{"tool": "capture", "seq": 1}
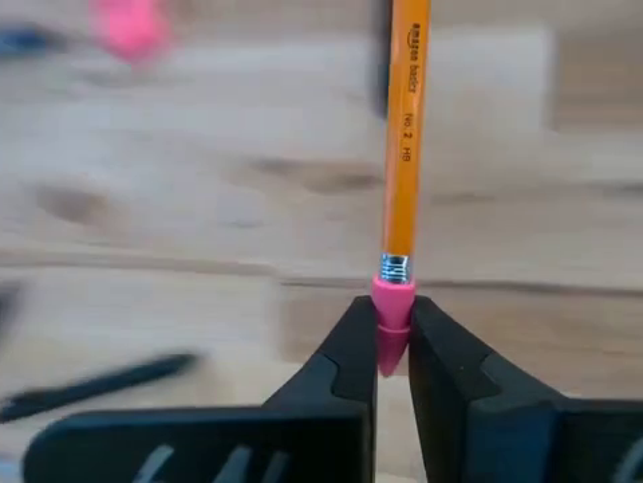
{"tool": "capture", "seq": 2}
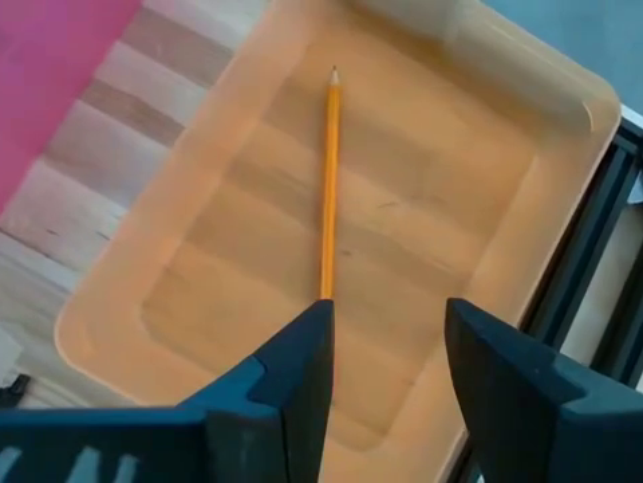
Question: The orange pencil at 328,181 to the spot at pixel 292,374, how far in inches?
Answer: 8.3in or so.

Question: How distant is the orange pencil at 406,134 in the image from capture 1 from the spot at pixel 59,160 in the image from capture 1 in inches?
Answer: About 7.2in apart.

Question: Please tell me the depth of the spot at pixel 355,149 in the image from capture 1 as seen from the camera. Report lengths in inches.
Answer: Depth: 6.5in.

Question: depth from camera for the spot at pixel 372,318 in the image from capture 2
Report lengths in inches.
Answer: It's about 10.7in away.

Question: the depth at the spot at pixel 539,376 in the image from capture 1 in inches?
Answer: It's about 6.5in away.

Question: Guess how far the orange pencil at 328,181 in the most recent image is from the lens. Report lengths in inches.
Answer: Depth: 10.6in.

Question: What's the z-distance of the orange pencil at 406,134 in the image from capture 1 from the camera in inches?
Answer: The orange pencil at 406,134 in the image from capture 1 sits about 3.5in away.

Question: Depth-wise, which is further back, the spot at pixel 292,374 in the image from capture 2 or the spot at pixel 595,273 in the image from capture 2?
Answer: The spot at pixel 595,273 in the image from capture 2 is the more distant one.

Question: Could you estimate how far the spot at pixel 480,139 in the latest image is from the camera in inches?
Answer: It's about 11.1in away.

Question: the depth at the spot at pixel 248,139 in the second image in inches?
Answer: Roughly 10.8in from the viewpoint.

